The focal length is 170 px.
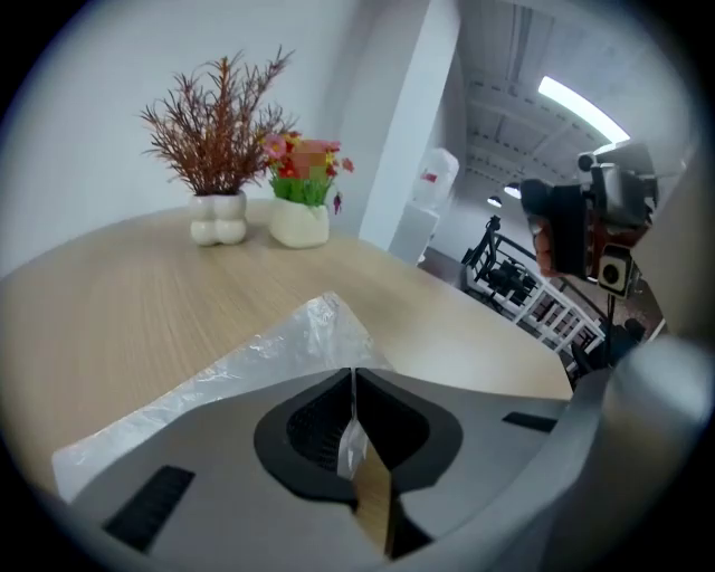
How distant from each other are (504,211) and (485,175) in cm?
118.4

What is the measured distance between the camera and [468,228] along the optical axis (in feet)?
12.191

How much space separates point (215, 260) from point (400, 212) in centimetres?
112.4

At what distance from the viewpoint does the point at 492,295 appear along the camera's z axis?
2.093 meters

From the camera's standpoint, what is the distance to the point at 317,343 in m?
0.148

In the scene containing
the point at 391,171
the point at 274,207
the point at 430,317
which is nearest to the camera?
the point at 430,317

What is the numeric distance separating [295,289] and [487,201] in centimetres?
518.7

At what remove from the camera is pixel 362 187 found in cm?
70.8

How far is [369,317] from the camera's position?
197 millimetres

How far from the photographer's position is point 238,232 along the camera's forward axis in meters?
0.244

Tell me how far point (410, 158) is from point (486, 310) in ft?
3.030

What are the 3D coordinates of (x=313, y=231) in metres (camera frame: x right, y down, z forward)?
(-0.073, -0.093, 0.290)

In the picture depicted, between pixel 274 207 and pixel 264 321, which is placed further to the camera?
pixel 274 207

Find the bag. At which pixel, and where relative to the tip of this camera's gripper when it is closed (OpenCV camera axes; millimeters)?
(251, 356), offset (-98, 11, 19)

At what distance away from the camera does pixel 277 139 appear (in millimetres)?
169

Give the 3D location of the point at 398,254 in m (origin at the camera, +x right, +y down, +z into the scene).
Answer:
(0.386, -0.265, 1.449)

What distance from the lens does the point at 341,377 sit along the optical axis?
9.5 centimetres
